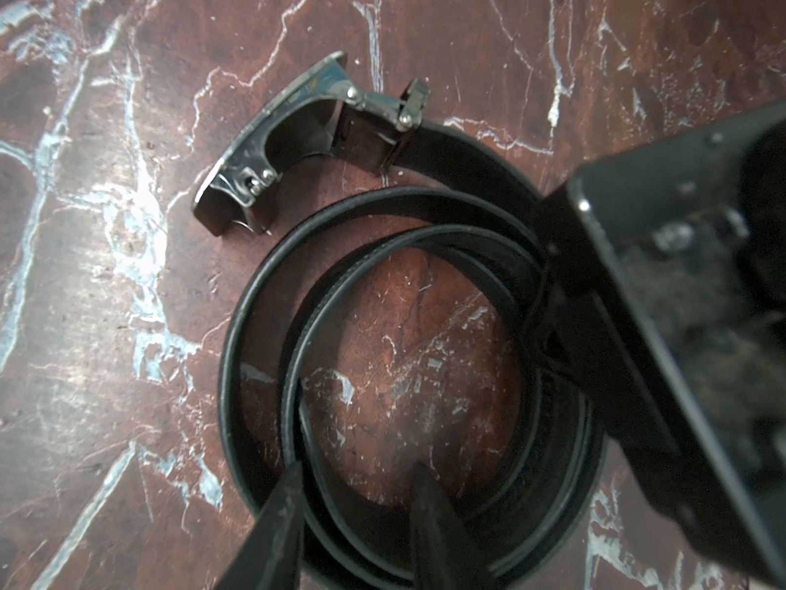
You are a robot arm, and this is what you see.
If paper is unrolled rightward across the image from beyond both, which of the buckle seen at (329, 117) or the belt seen at (522, 515) vanishes under it first? -> the buckle
Which side of the belt seen at (522, 515) would I tap, left or right as seen in the image, to move it farther from the buckle seen at (329, 117)? -> left
